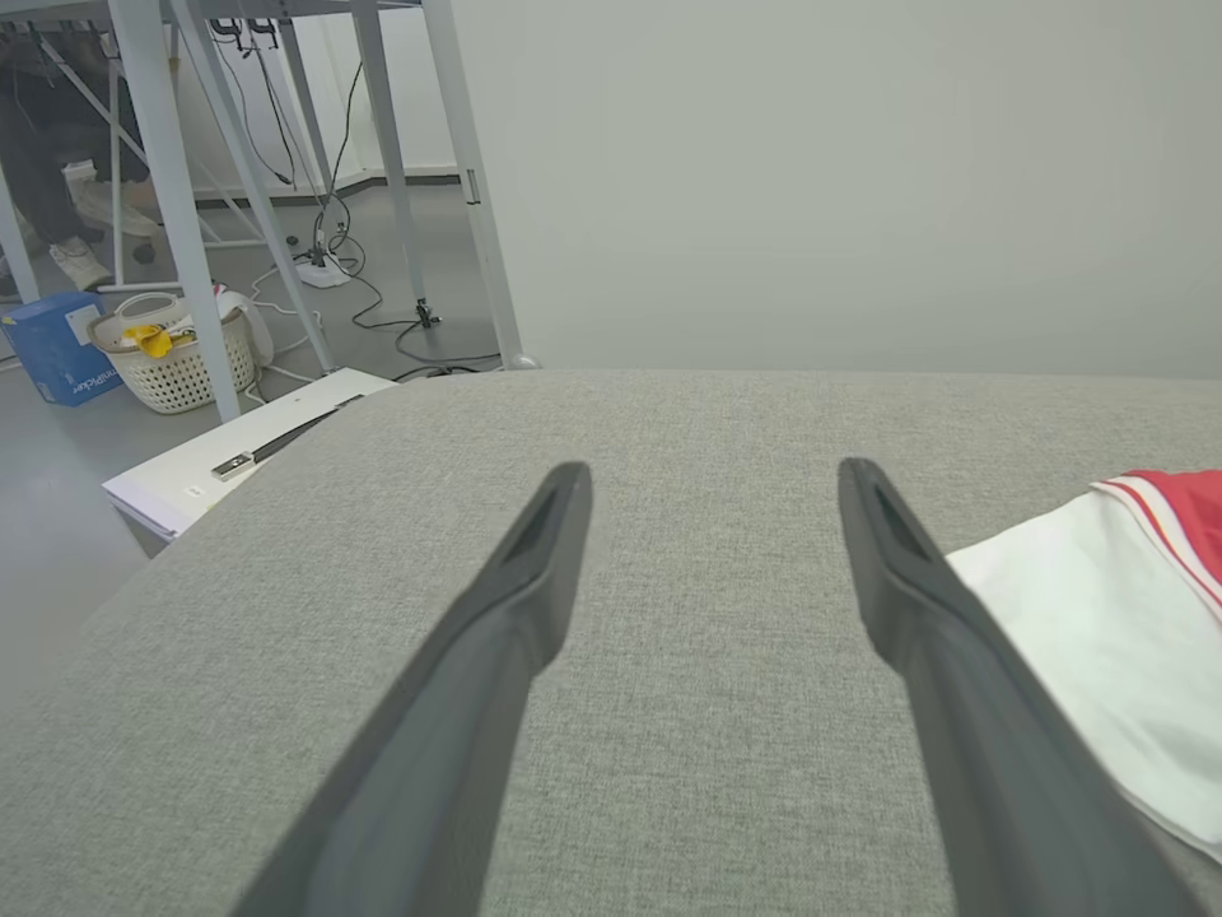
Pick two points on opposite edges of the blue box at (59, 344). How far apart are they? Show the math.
True size ≈ 19.1 cm
Edges: (45, 298), (79, 404)
Size in the image = √((79 − 45)² + (404 − 298)²) = 111 px
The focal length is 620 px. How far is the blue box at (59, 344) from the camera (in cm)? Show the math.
Distance from the camera = focal length × true size / size in the image = 620 × 19.1 / 111 = 106.7 cm
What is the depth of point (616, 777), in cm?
18.2
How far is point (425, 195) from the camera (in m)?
2.455
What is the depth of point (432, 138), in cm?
239.9
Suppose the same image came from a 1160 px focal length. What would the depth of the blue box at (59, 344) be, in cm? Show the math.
Distance from the camera = focal length × true size / size in the image = 1160 × 19.1 / 111 = 199.6 cm
